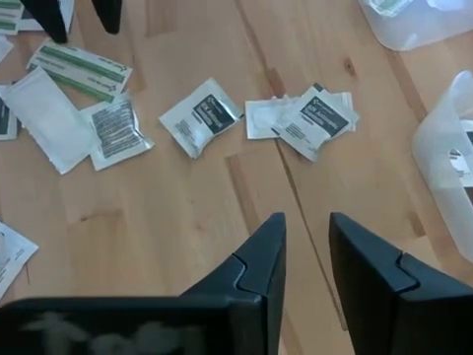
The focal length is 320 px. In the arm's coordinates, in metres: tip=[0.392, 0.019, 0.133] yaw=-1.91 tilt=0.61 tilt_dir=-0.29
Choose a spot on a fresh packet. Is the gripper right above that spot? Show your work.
Fresh packet: pixel (205, 113)
Where the gripper would land: (304, 245)
Gap right in the image ≈ -0.080 m
Gap up in the image ≈ 0.107 m
Image right, in the arm's axes = (cos(yaw), sin(yaw)) = (cos(-1.91), sin(-1.91)) = (-0.333, -0.943)
Image up, in the arm's axes = (-sin(yaw), cos(yaw)) = (0.943, -0.333)
Move = gap right × image right + gap up × image up = -0.080 × (-0.333, -0.943) + 0.107 × (0.943, -0.333) = (0.128, 0.040) m
New position = tip + move = (0.392, 0.019) + (0.128, 0.040) = (0.520, 0.059) m
Distance to move = √(0.128² + 0.040²) = 0.134 m
Lined up (within 0.02 m)? 0.134 ≥ 0.02, so no
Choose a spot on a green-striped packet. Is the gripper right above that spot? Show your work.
Green-striped packet: pixel (96, 75)
Where the gripper would land: (304, 245)
Gap right in the image ≈ -0.177 m
Gap up in the image ≈ 0.143 m
Image right, in the arm's axes = (cos(yaw), sin(yaw)) = (cos(-1.91), sin(-1.91)) = (-0.333, -0.943)
Image up, in the arm's axes = (-sin(yaw), cos(yaw)) = (0.943, -0.333)
Move = gap right × image right + gap up × image up = -0.177 × (-0.333, -0.943) + 0.143 × (0.943, -0.333) = (0.194, 0.119) m
New position = tip + move = (0.392, 0.019) + (0.194, 0.119) = (0.586, 0.138) m
Distance to move = √(0.194² + 0.119²) = 0.228 m
Lined up (within 0.02 m)? 0.228 ≥ 0.02, so no
